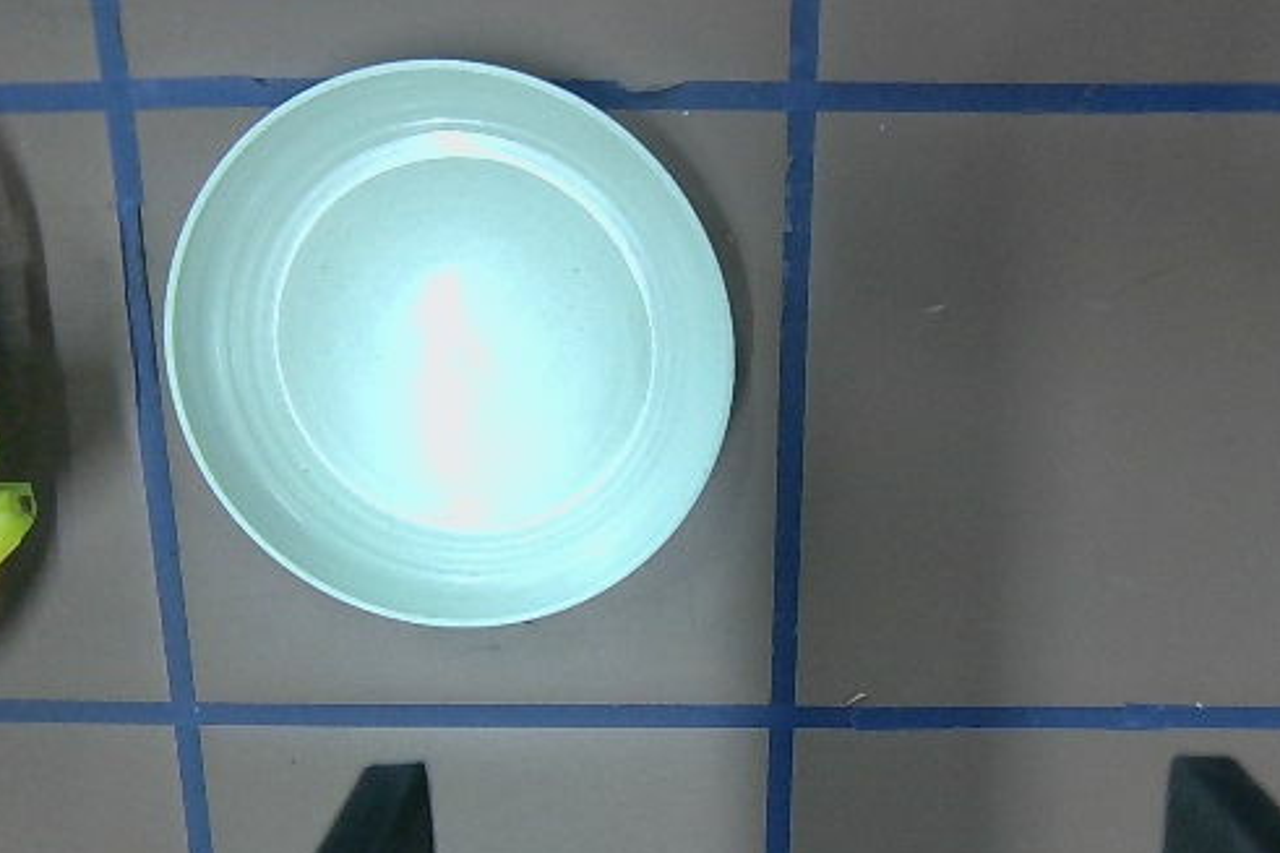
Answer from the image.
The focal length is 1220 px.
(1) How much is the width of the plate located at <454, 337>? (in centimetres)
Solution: approx. 19.6 cm
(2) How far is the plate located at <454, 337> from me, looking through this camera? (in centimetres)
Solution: approx. 44.2 cm
